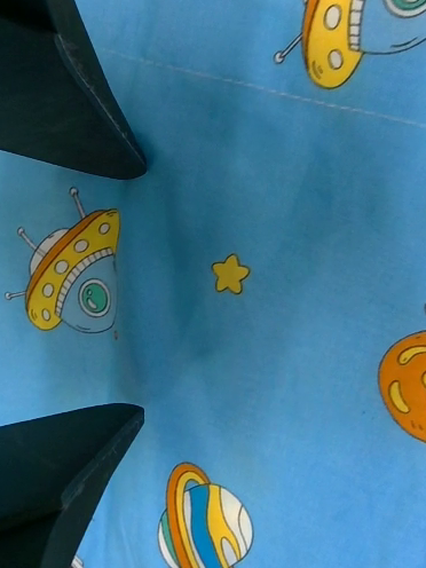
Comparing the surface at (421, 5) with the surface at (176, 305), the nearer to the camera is the surface at (421, 5).
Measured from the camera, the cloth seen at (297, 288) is 5.5 inches away.
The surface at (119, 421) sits 4.9 inches from the camera.
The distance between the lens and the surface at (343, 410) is 5.7 inches.
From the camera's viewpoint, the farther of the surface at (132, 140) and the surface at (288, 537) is the surface at (288, 537).
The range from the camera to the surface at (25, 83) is 3.5 inches.
